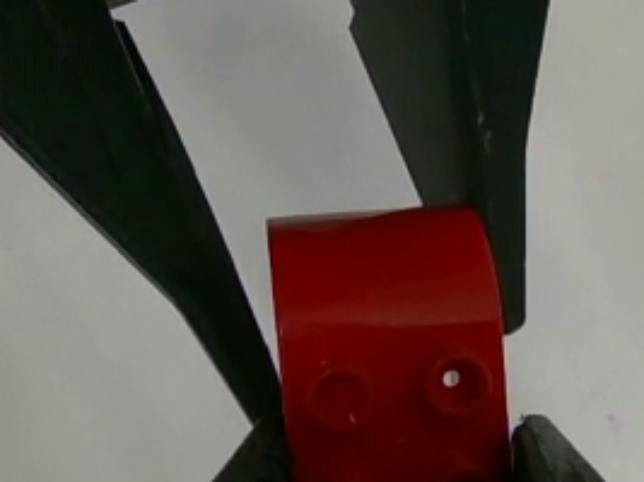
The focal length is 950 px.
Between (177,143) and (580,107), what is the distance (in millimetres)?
330

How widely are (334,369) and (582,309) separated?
285 millimetres

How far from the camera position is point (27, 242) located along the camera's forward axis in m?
0.49

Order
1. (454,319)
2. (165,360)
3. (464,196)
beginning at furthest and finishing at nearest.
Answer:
(165,360), (464,196), (454,319)

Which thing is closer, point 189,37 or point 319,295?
point 319,295

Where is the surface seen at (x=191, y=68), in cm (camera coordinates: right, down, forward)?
(-6.4, -8.6, 49.3)

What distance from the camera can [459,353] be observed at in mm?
129

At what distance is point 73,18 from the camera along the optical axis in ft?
0.34

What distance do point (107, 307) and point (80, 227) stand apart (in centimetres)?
4.6

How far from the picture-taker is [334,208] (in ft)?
1.46

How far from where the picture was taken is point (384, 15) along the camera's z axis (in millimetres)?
158

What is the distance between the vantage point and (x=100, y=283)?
471 millimetres

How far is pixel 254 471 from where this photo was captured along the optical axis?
117 mm

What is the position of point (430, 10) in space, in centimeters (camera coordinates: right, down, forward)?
(1.6, -3.3, 13.8)

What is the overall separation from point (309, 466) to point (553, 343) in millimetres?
280

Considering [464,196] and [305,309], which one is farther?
[464,196]

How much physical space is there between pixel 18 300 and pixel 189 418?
0.11m

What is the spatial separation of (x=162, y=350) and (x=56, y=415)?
6.0 cm

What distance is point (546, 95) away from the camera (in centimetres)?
42.8

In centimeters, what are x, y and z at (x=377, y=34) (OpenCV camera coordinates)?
(1.0, -3.5, 16.4)

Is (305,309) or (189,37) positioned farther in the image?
(189,37)

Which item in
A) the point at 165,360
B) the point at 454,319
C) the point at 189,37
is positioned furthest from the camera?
the point at 189,37

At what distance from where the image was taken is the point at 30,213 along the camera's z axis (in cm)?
49.6
